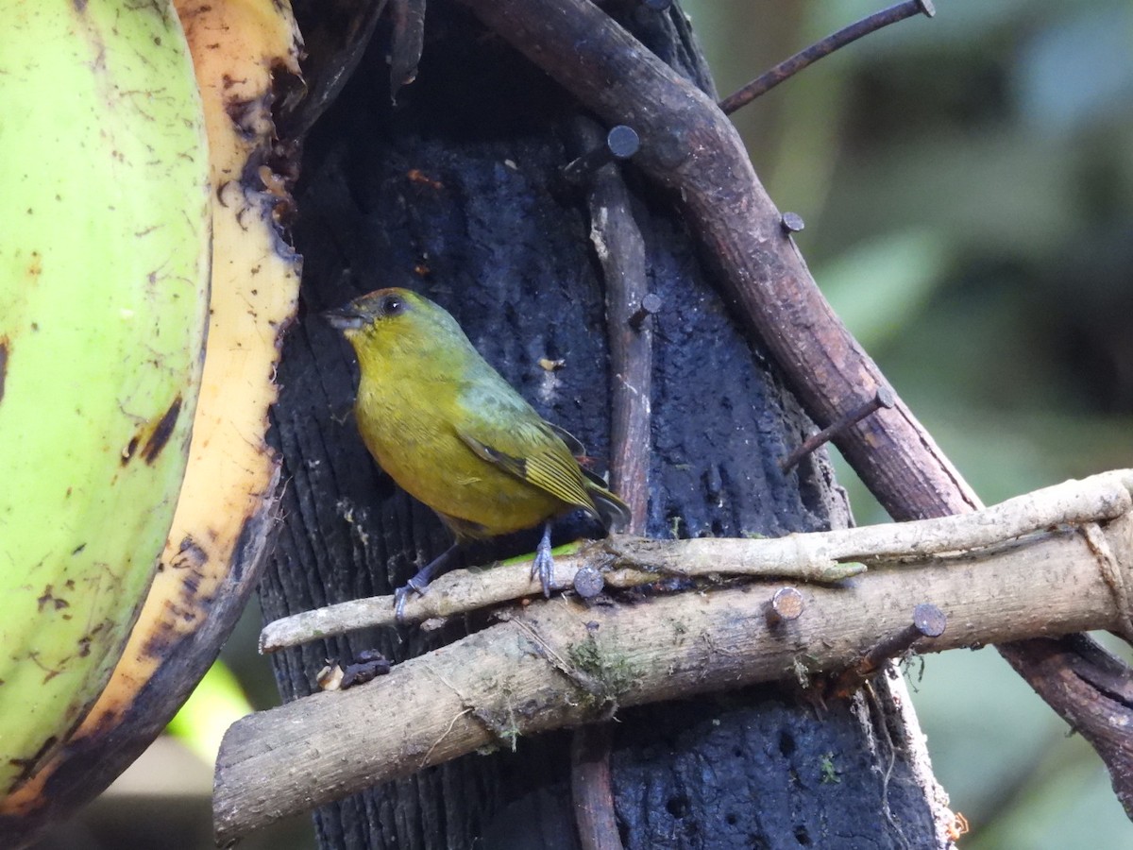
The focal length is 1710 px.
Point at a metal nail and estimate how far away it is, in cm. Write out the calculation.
Position in the image: (604, 153)
Opposite edges: (563, 178), (636, 134)
Span in pixels = sqrt((636 - 563)^2 + (178 - 134)^2) = 85 px
True span: about 2.4 cm
Depth = focal length * true span / span in pixels = 1710 * 2.4 / 85 = 48.3 cm
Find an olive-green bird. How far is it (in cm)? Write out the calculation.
Position in the image: (461, 432)
Opposite edges: (346, 305), (551, 572)
Span in pixels = sqrt((551 - 346)^2 + (572 - 305)^2) = 337 px
True span: about 10.0 cm
Depth = focal length * true span / span in pixels = 1710 * 10.0 / 337 = 50.7 cm
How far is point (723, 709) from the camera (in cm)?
45.2
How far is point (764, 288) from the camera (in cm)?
49.6
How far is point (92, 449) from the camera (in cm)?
34.5
